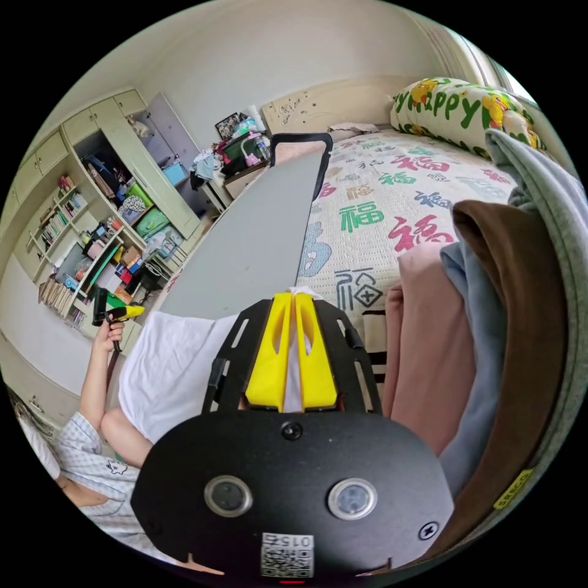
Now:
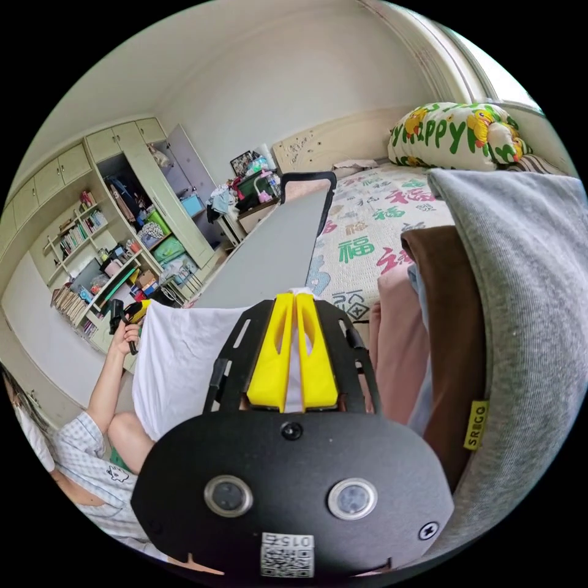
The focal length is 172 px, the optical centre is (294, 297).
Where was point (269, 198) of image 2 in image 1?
[258, 161]
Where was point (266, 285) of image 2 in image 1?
[256, 258]
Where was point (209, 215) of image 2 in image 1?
[192, 182]
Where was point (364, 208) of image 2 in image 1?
[367, 171]
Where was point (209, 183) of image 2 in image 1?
[193, 148]
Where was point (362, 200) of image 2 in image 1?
[363, 163]
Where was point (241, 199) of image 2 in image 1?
[226, 164]
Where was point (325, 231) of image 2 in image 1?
[322, 195]
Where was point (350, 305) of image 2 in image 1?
[358, 287]
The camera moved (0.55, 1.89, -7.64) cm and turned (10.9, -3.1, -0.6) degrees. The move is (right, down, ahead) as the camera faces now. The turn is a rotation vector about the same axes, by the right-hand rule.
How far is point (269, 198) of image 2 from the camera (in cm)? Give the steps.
In image 1: (258, 161)
Lens distortion: too large to triangulate
Estimated depth ≈ 192.6 cm
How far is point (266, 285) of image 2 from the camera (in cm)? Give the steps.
In image 1: (256, 258)
Lens distortion: small
Without the rotation = (256, 258) rotated by (-10.9, 3.1, 0.6) degrees = (267, 291)
Parallax in y = 291 - 285 = 6 px, too small to triangulate
Estimated depth ≈ 50.6 cm
